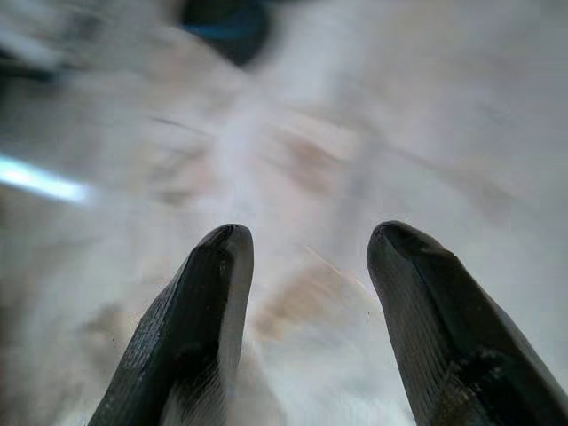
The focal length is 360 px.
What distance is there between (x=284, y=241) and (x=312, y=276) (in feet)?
0.47

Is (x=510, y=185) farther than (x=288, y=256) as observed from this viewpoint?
No

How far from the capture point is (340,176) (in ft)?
3.15

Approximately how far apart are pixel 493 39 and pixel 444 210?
16.79 inches

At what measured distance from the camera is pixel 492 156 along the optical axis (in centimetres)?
80.4

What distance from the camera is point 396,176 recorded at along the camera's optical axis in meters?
0.87

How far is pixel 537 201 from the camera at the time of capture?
2.583 feet

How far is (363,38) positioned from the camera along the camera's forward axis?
42.67 inches

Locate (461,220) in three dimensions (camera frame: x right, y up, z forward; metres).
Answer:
(0.390, -0.016, 0.807)

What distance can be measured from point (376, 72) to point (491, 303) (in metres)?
1.04

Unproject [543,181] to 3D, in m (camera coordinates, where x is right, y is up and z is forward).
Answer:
(0.560, 0.070, 0.785)

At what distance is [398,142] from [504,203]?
27.5cm

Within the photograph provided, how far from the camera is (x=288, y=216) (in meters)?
1.02

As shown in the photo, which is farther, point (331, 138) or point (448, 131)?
point (331, 138)

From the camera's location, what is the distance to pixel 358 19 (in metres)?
1.13

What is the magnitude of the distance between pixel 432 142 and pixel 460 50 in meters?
0.25

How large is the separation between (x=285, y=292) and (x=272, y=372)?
197mm

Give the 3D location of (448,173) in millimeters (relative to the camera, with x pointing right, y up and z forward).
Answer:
(370, 91, 824)

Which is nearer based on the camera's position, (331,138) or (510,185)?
(510,185)

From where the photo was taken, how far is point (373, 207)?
2.870 ft

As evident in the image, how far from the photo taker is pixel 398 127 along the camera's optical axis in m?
0.91
